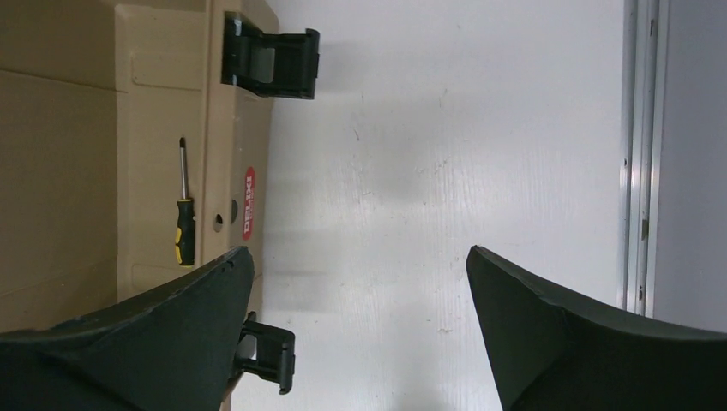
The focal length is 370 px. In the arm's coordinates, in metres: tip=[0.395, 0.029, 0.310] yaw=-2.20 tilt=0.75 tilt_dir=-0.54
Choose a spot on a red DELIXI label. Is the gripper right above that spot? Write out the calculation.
Red DELIXI label: at (250, 170)
Where the gripper would land: (385, 190)
Offset right in the image: about -0.135 m
Offset up in the image: about 0.026 m
Image right, in the arm's axes = (cos(yaw), sin(yaw)) = (cos(-2.20), sin(-2.20)) = (-0.589, -0.808)
Image up, in the arm's axes = (-sin(yaw), cos(yaw)) = (0.808, -0.589)
Move = offset right * image right + offset up * image up = -0.135 * (-0.589, -0.808) + 0.026 * (0.808, -0.589) = (0.101, 0.094) m
New position = tip + move = (0.395, 0.029) + (0.101, 0.094) = (0.496, 0.123) m
Length of the move = sqrt(0.101^2 + 0.094^2) = 0.138 m
Lined up (within 0.02 m)? 0.138 >= 0.02, so no
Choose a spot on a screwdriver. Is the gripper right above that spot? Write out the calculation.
Screwdriver: at (185, 205)
Where the gripper would land: (385, 190)
Offset right in the image: about -0.241 m
Offset up in the image: about -0.016 m
Image right, in the arm's axes = (cos(yaw), sin(yaw)) = (cos(-2.20), sin(-2.20)) = (-0.589, -0.808)
Image up, in the arm's axes = (-sin(yaw), cos(yaw)) = (0.808, -0.589)
Move = offset right * image right + offset up * image up = -0.241 * (-0.589, -0.808) + (-0.016) * (0.808, -0.589) = (0.129, 0.204) m
New position = tip + move = (0.395, 0.029) + (0.129, 0.204) = (0.524, 0.233) m
Length of the move = sqrt(0.129^2 + 0.204^2) = 0.241 m
Lined up (within 0.02 m)? 0.241 >= 0.02, so no
